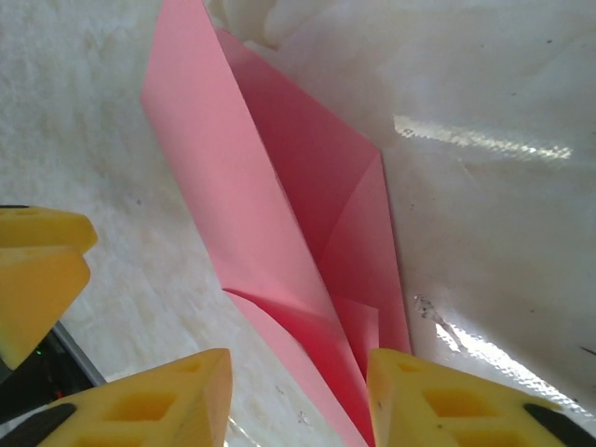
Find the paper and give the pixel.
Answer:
[279,215]

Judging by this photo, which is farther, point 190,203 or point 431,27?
point 190,203

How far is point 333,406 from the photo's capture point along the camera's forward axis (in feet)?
0.468

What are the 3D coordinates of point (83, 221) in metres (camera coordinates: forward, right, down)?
(0.171, -0.101, -0.003)

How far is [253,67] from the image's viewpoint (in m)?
0.140

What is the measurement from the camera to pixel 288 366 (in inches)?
6.13

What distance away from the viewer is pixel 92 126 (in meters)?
0.244

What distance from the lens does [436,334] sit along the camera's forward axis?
0.111 metres

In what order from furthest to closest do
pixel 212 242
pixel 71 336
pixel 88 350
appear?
1. pixel 71 336
2. pixel 88 350
3. pixel 212 242

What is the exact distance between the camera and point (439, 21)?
97mm

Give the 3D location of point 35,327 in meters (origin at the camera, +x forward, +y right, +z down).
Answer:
(0.116, -0.084, 0.032)

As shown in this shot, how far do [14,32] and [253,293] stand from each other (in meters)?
0.335

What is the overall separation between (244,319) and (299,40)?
0.120m

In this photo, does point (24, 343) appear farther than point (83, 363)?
No

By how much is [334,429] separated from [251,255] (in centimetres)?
7.7

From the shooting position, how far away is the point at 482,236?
0.099m

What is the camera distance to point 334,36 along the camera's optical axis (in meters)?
0.117

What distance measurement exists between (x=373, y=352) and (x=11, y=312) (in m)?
0.107
